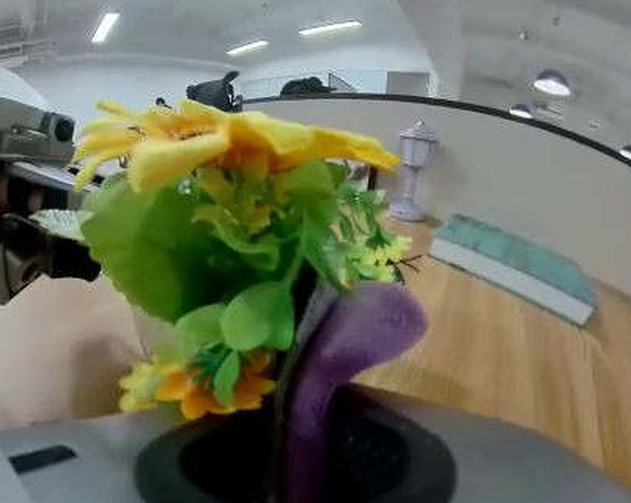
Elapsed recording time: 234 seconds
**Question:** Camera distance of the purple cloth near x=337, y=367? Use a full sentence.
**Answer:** From where the picture was taken, the purple cloth near x=337, y=367 is about 81 mm away.

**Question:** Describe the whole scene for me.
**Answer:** A bunch of yellow and orange flowers with green leaves fills the foreground, next to a fuzzy purple object. Behind them is a wooden desk with a teal book and a pale lantern-shaped ornament, backed by a low partition. Ceiling lights and white walls are visible beyond, and dark and grey equipment is at the left.

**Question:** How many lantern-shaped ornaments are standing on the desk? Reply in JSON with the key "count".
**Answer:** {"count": 1}

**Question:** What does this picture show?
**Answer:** It shows a close view of yellow and orange flowers in front of a wooden desk with a book and a lantern-shaped ornament, in an office-like room.

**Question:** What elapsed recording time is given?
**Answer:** 234 seconds

